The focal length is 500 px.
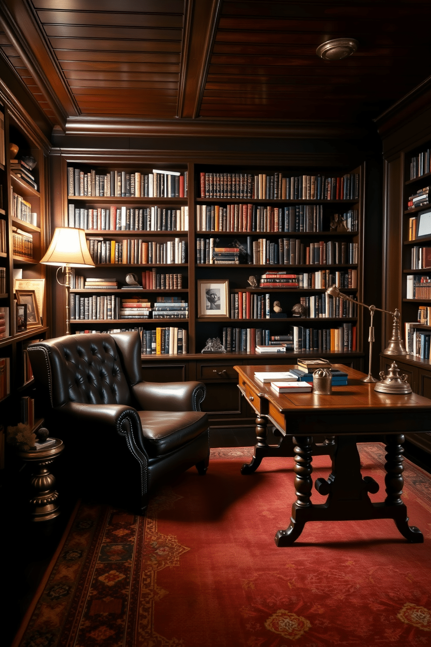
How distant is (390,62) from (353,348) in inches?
95.1

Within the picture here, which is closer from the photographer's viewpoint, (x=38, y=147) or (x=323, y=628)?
(x=323, y=628)

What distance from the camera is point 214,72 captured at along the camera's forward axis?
3326 millimetres

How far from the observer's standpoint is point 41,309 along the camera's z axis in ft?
13.4

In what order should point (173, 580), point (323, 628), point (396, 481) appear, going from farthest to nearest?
point (396, 481)
point (173, 580)
point (323, 628)

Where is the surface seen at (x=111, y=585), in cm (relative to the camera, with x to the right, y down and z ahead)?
(-43, 108, 204)

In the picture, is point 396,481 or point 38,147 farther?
point 38,147

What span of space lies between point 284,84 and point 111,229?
1.88 m

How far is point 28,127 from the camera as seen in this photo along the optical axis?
3.62 m

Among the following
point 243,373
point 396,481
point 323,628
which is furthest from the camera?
point 243,373

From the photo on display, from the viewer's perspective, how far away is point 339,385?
2732mm

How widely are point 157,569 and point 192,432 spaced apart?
97cm

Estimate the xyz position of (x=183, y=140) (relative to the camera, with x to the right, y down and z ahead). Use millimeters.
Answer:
(-286, -1615, 4391)

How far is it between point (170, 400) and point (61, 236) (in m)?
1.55

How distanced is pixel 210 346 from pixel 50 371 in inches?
73.1

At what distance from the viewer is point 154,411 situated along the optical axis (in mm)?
3432

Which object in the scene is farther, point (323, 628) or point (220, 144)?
point (220, 144)

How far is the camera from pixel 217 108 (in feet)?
13.2

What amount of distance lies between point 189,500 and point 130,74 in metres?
2.78

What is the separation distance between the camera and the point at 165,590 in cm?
201

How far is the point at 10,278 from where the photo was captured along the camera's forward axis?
129 inches

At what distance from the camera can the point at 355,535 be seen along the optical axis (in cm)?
251

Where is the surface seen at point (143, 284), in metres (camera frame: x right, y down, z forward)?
(-0.66, -0.35, 4.53)
